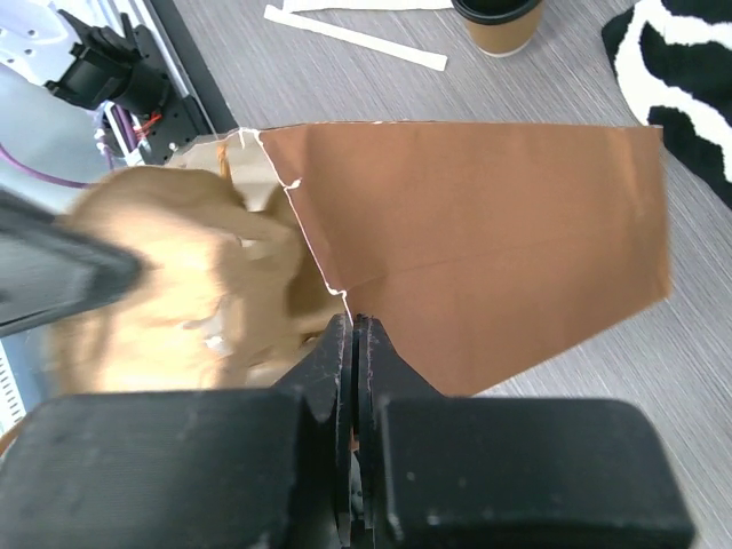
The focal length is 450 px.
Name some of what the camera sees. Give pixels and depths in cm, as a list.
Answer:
- white paper strip (366, 40): 50.1 cm
- paper bag (480, 217): 19.2 cm

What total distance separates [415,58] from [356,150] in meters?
0.378

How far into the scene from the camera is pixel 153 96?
1.840 ft

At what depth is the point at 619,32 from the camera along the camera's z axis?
0.407 meters

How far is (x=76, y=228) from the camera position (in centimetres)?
13.7

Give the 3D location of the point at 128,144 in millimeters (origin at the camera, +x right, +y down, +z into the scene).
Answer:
(-328, -178, 610)

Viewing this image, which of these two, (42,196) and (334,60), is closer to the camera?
(334,60)

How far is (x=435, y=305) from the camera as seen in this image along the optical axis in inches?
6.82

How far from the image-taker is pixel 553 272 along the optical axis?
219mm

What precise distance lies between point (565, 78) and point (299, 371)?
1.474ft

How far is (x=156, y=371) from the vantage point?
14.8 centimetres

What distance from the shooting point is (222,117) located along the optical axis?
56.6 centimetres

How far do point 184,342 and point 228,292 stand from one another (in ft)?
0.073

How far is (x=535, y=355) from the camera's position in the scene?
0.684 feet

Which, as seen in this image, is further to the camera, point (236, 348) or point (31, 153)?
point (31, 153)

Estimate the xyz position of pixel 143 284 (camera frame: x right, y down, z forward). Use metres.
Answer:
(-0.072, 0.003, 0.143)

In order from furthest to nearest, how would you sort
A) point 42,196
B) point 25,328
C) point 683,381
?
point 42,196
point 683,381
point 25,328

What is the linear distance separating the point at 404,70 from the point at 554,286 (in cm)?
35.5
